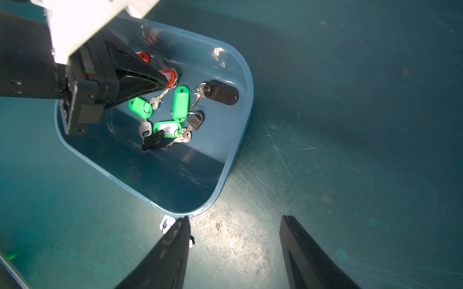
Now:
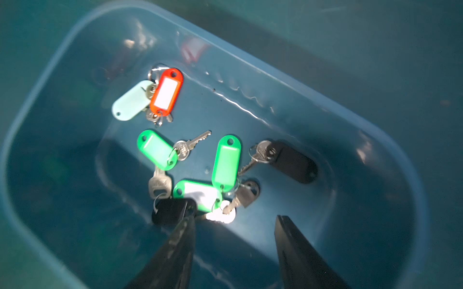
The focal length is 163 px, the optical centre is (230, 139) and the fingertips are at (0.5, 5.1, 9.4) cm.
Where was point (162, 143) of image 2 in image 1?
[142, 102]
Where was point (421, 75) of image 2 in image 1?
[302, 10]
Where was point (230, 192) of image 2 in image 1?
[185, 122]
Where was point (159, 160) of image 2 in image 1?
[142, 113]
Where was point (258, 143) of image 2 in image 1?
[198, 86]
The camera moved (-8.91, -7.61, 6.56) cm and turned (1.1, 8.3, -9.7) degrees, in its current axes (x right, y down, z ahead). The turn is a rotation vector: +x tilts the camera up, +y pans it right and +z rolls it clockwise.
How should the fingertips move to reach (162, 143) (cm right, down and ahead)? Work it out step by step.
In image 1: (142, 102)
Lens distortion: small
With the camera's turn undone = (142, 102) rotated by (-1.1, -8.3, 9.7) degrees = (118, 84)
Disparity in y = 84 - 143 = -59 px
Pixels from centre = 84 - 139 = -55 px
Depth = (focal length · move down - pixels from centre · move ahead) / disparity = (163 · (-7.61) - (-55) · 6.56) / (-59) = (-1240.43 - (-360.8)) / (-59) = -879.63 / (-59) = 14.9 cm
Right of the camera = (x - centre x) · depth / focal length = (162 - 230) · 14.9 / 163 = -6.2 cm
Down from the camera = (y - centre y) · depth / focal length = (143 - 139) · 14.9 / 163 = 0.4 cm
From the fingertips = (right, down, depth) - fingertips = (-6.2, 0.4, 14.9) - (0.5, 5.1, 9.4) = (-6.7, -4.7, 5.5) cm
Between the fingers? no
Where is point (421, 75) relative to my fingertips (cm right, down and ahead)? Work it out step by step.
In image 1: (302, 10)
Lens distortion: small
With the camera's turn undone = (302, 10) rotated by (-1.1, -8.3, 9.7) degrees = (293, 33)
Disparity in x = 293 - 421 = -128 px
Pixels from centre = 293 - 230 = 63 px
Depth = (focal length · move right - pixels from centre · move ahead) / disparity = (163 · (-8.91) - 63 · 6.56) / (-128) = (-1452.33 - 413.28) / (-128) = -1865.61 / (-128) = 14.6 cm
Right of the camera ≈ 17.2 cm
Down from the camera ≈ -5.3 cm
From the fingertips = (right, down, depth) - fingertips = (17.2, -5.3, 14.6) - (0.5, 5.1, 9.4) = (16.7, -10.4, 5.2) cm
Between the fingers? no
